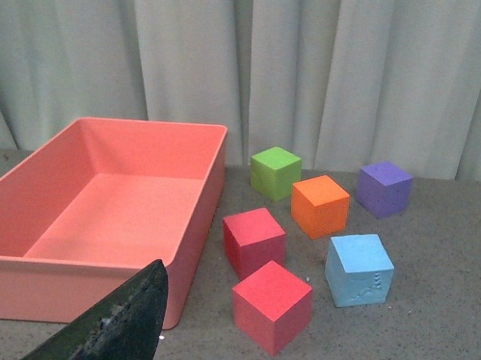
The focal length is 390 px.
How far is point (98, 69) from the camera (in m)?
0.631
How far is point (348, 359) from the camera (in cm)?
39.1
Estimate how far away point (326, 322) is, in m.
0.428
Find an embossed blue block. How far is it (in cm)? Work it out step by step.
Position in the image: (360, 269)
Edges: (355, 235), (363, 303)
Span in pixels = sqrt((363 - 355)^2 + (303 - 235)^2) = 68 px
True span ≈ 8.0 cm
Distance from the camera = focal length * true span / span in pixels = 390 * 8.0 / 68 = 45.9 cm
